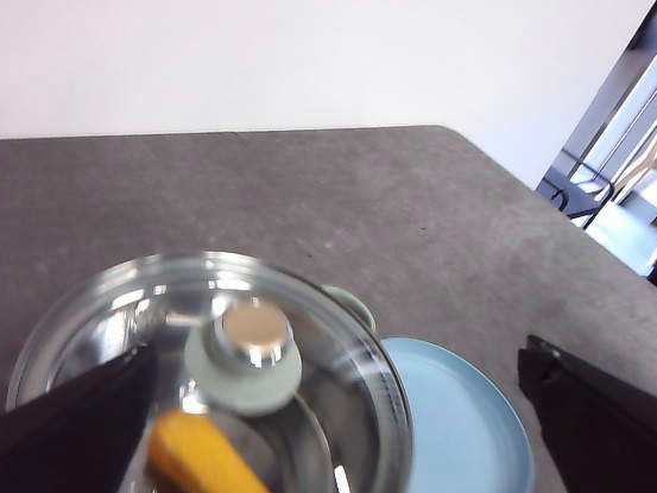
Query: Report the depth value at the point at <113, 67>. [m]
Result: Roughly 0.694 meters.
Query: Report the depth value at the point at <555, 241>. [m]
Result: Roughly 0.924 meters.
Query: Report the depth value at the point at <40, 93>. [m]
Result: Roughly 0.665 meters.
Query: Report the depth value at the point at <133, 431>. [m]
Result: Roughly 0.092 meters.
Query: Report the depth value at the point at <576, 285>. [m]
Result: Roughly 0.833 meters.
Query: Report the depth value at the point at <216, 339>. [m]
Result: Roughly 0.304 meters.
